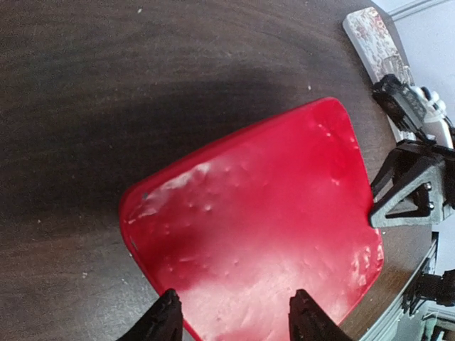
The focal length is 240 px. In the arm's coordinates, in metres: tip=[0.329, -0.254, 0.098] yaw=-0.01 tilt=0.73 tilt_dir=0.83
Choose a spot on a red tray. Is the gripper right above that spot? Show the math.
Red tray: at (257, 218)
Where the gripper would land: (206, 281)
Error right in the image ≈ 0.030 m
Error up in the image ≈ 0.034 m
Image right, in the arm's axes = (cos(yaw), sin(yaw)) = (cos(-0.01), sin(-0.01)) = (1.000, -0.010)
Image up, in the arm's axes = (-sin(yaw), cos(yaw)) = (0.010, 1.000)
Move = error right × image right + error up × image up = 0.030 × (1.000, -0.010) + 0.034 × (0.010, 1.000) = (0.030, 0.034) m
Goal = tip + move = (0.329, -0.254) + (0.030, 0.034) = (0.359, -0.220) m
Length of the move = √(0.030² + 0.034²) = 0.045 m
Lined up (within 0.02 m)? 0.045 ≥ 0.02, so no
